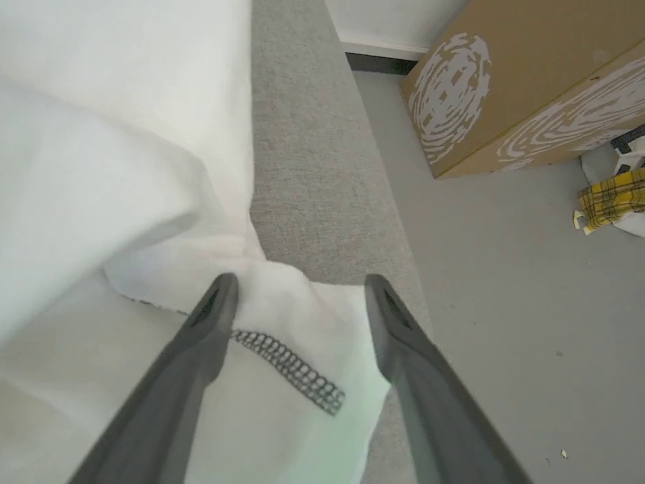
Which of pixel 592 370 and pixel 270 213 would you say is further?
pixel 592 370

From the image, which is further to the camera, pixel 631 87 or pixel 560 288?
pixel 560 288

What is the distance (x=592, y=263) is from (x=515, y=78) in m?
0.519

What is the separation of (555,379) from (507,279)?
20.1 centimetres

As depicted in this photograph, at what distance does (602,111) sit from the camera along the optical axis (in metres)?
0.580

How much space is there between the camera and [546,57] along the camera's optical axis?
48.3 centimetres

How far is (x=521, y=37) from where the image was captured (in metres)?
0.510

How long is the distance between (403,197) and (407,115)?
0.206 meters

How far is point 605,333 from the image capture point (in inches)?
28.85

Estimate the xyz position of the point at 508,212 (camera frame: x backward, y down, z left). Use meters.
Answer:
(-0.756, -0.065, -0.409)

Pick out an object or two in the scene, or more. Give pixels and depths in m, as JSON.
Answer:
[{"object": "cardboard box", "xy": [545, 87], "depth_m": 0.492}, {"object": "floor", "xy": [545, 302], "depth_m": 0.706}]

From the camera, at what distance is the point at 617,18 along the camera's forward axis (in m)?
0.401

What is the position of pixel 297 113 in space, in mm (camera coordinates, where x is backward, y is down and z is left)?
(-186, -72, 14)

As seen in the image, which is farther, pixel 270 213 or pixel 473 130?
pixel 473 130

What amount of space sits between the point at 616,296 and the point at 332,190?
915mm

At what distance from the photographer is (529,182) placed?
0.813 metres

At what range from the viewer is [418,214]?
665mm

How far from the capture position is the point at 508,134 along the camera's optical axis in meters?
0.568
